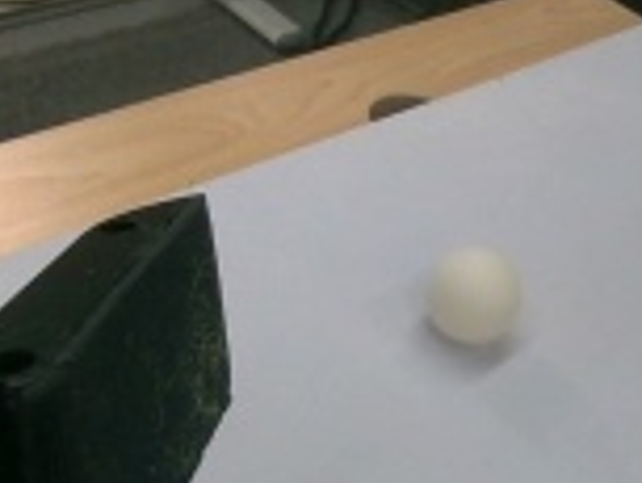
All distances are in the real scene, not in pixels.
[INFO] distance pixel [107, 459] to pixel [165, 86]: 70.1 inches.
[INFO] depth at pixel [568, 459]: 13.2 inches.
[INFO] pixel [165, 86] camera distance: 71.5 inches.
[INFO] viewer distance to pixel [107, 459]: 3.2 inches.
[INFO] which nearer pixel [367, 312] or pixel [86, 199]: Pixel [367, 312].
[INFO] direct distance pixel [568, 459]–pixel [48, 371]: 11.6 inches.
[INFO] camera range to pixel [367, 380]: 14.2 inches.
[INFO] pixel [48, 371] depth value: 3.0 inches.
